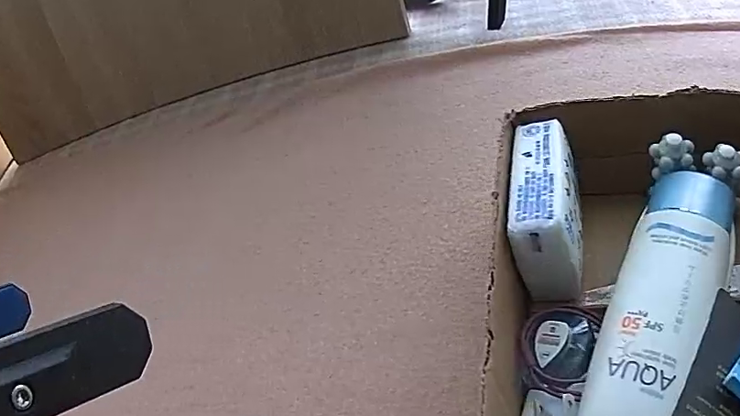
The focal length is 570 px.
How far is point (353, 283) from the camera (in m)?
0.32
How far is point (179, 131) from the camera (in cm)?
49.4
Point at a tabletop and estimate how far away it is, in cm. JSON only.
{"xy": [300, 197], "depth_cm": 38.3}
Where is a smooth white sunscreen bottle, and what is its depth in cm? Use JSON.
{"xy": [658, 325], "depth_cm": 21.1}
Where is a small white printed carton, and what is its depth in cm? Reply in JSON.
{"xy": [543, 215], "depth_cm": 23.3}
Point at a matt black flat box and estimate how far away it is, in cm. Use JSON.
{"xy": [712, 408], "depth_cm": 19.7}
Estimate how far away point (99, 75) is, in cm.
51.4
